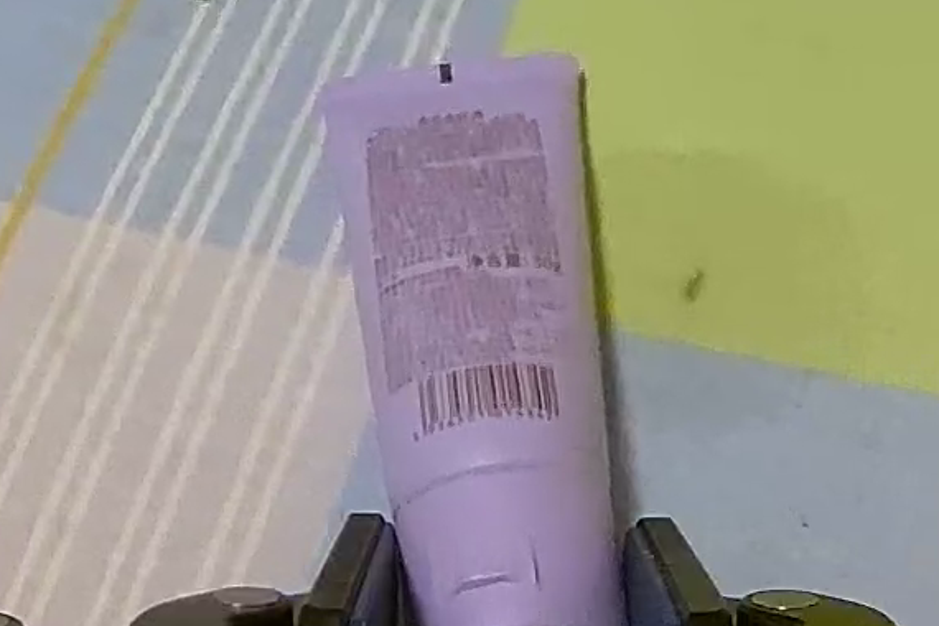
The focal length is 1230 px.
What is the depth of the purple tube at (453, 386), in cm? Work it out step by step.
True span: about 3.0 cm
Opposite edges: (369, 394), (607, 372)
Apparent span = sqrt((607 - 369)^2 + (394 - 372)^2) = 239 px
Distance = focal length * true span / apparent span = 1230 * 3.0 / 239 = 15.4 cm
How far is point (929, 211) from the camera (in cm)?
20.2
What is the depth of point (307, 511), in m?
0.181
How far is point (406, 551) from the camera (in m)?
0.140
